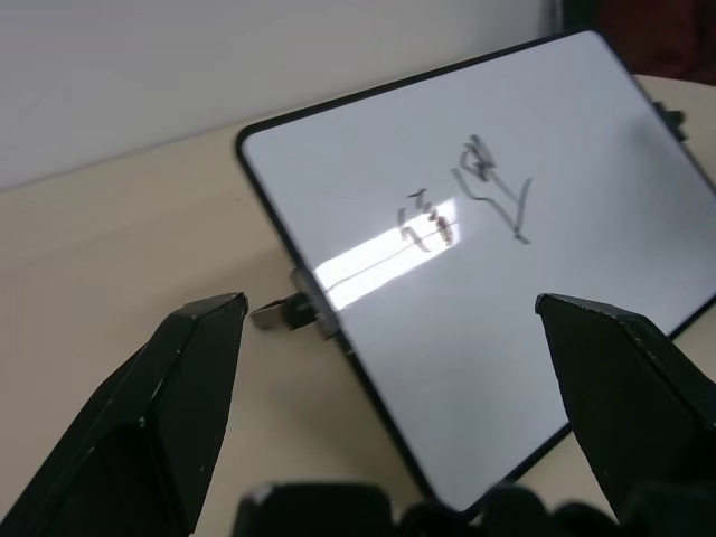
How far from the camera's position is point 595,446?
3.15 inches

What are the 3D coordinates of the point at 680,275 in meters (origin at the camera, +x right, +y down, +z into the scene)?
(0.193, 0.003, 0.261)

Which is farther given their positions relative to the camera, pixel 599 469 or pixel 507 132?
pixel 507 132

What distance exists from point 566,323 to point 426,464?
0.375 feet

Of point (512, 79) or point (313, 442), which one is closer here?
point (313, 442)

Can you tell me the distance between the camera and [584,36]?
0.311m

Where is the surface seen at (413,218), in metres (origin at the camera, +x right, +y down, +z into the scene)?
(0.028, -0.026, 0.219)

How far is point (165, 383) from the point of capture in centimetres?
6.3

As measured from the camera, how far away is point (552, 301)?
0.100 m

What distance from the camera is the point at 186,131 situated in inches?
20.45

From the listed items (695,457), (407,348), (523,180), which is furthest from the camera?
(523,180)

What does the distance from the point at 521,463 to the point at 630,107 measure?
251mm

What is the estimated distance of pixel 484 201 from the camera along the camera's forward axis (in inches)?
9.28

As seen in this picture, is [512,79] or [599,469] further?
[512,79]

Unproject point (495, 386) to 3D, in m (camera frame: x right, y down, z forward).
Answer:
(0.063, 0.053, 0.203)

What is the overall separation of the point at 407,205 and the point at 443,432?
0.107 m

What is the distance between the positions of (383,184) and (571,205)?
11.5 cm

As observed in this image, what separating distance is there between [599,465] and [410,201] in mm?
160

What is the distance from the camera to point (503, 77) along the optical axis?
0.889 feet

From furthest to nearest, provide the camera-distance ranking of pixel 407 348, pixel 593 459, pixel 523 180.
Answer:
pixel 523 180
pixel 407 348
pixel 593 459

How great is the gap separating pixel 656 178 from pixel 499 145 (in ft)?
0.388

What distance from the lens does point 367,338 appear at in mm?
192

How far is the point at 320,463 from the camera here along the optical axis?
217 millimetres
